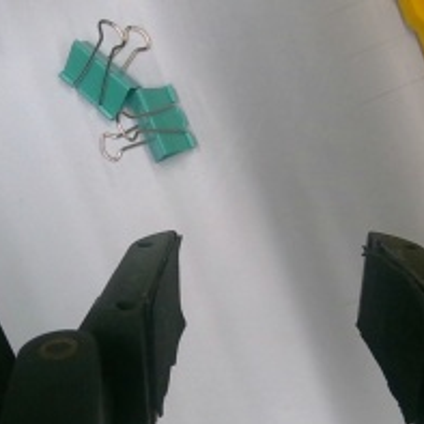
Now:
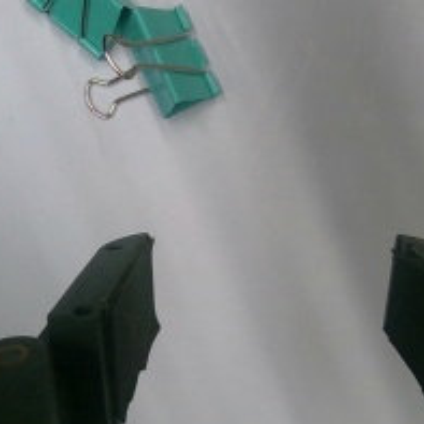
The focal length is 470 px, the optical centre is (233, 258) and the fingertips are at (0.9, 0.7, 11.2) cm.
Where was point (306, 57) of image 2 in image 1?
[258, 121]
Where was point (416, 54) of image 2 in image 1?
[336, 122]
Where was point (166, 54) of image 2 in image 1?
[159, 120]
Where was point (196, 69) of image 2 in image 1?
[179, 130]
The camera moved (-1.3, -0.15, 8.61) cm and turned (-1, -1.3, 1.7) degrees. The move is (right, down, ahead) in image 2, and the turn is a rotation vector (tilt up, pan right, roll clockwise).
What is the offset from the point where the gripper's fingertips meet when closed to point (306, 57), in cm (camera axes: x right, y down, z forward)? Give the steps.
In image 1: (258, 121)
Lens distortion: small
Without the rotation = (258, 121) rotated by (1, 1.3, -1.7) degrees = (265, 111)
Disparity in y = 111 - 57 = 54 px
Pixels from centre = 111 - 258 = -147 px
Depth = (focal length · move down - pixels from centre · move ahead) / disparity = (470 · (-0.15) - (-147) · 8.61) / 54 = (-70.5 - (-1265.67)) / 54 = 1195.17 / 54 = 22.1 cm
Right of the camera = (x - centre x) · depth / focal length = (306 - 233) · 22.1 / 470 = 3.4 cm
Down from the camera = (y - centre y) · depth / focal length = (57 - 258) · 22.1 / 470 = -9.5 cm
From the fingertips = (right, down, depth) - fingertips = (3.4, -9.5, 22.1) - (0.9, 0.7, 11.2) = (2.5, -10.2, 10.9) cm
Between the fingers? no
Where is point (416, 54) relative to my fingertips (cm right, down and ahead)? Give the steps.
In image 1: (336, 122)
Lens distortion: small
Without the rotation = (336, 122) rotated by (1, 1.3, -1.7) degrees = (344, 109)
Disparity in x = 344 - 416 = -72 px
Pixels from centre = 344 - 233 = 111 px
Depth = (focal length · move right - pixels from centre · move ahead) / disparity = (470 · (-1.3) - 111 · 8.61) / (-72) = (-611 - 955.71) / (-72) = -1566.71 / (-72) = 21.8 cm
Right of the camera = (x - centre x) · depth / focal length = (416 - 233) · 21.8 / 470 = 8.5 cm
Down from the camera = (y - centre y) · depth / focal length = (54 - 258) · 21.8 / 470 = -9.5 cm
From the fingertips = (right, down, depth) - fingertips = (8.5, -9.5, 21.8) - (0.9, 0.7, 11.2) = (7.6, -10.2, 10.6) cm
Between the fingers? no
